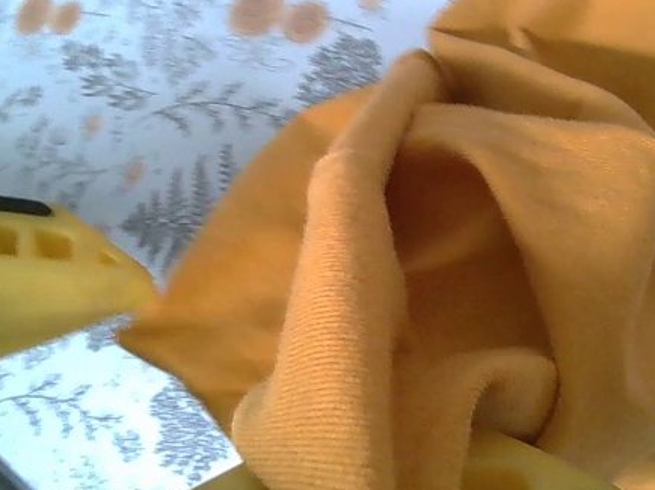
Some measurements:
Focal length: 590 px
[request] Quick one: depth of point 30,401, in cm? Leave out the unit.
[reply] 38.6
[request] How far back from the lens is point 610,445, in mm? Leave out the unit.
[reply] 100
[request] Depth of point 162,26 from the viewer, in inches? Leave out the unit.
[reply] 16.0
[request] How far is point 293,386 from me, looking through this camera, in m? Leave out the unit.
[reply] 0.071
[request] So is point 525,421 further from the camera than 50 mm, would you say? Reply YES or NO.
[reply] YES
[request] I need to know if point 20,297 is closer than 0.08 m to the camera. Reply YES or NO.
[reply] NO
